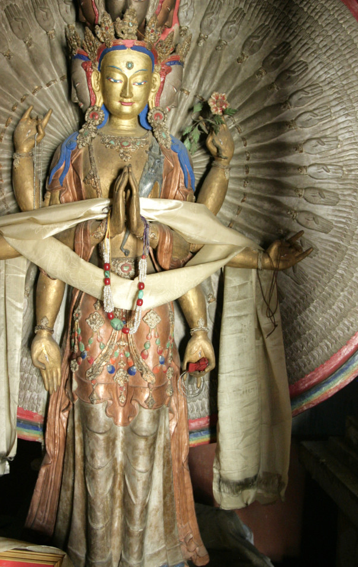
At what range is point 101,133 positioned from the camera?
2.31m

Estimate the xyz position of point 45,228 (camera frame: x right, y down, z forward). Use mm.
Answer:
(-511, -211, 2164)

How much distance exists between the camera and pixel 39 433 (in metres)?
2.50

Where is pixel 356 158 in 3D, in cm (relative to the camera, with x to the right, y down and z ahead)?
(72, -51, 239)

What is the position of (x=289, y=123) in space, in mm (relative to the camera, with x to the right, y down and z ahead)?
(464, -677, 2448)

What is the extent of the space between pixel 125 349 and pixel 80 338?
18 cm

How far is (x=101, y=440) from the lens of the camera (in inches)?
87.1

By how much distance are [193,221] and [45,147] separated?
0.77 metres

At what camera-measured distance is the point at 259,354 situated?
2.50 metres

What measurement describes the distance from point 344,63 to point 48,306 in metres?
1.56

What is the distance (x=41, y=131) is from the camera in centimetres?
238

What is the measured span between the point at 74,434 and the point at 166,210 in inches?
37.9

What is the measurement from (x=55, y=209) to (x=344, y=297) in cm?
124

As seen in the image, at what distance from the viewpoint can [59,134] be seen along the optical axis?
2.50m

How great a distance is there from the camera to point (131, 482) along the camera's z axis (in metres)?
2.24

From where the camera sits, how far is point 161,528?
240 cm

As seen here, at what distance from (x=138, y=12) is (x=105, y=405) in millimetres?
1505

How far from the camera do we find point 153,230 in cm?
225
